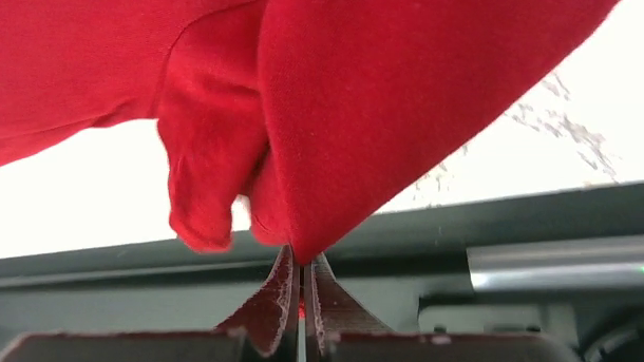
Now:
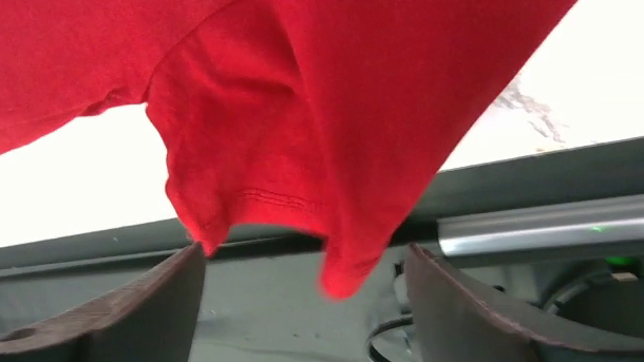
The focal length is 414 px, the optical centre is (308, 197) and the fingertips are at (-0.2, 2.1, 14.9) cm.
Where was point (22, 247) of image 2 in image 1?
[28, 258]
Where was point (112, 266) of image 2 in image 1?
[117, 281]
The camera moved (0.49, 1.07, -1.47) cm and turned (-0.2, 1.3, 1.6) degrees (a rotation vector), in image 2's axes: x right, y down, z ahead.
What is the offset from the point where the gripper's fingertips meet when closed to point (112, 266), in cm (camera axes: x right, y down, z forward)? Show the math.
Same point in image 1: (117, 281)
Lens distortion: small
With the camera's turn undone = (117, 281) rotated by (0.2, -1.3, -1.6) degrees = (108, 286)
Parallax in y = 286 - 266 = 20 px
Pixels from centre = 286 - 197 = 89 px
Depth = (focal length * move down - pixels from centre * move ahead) / parallax = (414 * 1.07 - 89 * (-1.47)) / 20 = (442.98 - (-130.83)) / 20 = 573.81 / 20 = 28.7 cm
Right of the camera = (x - centre x) * depth / focal length = (112 - 308) * 28.7 / 414 = -13.6 cm
Down from the camera = (y - centre y) * depth / focal length = (266 - 197) * 28.7 / 414 = 4.8 cm
Offset = (right, down, depth) - fingertips = (-13.6, 4.8, 28.7) - (-0.2, 2.1, 14.9) = (-13.4, 2.7, 13.8) cm
Between the fingers? no
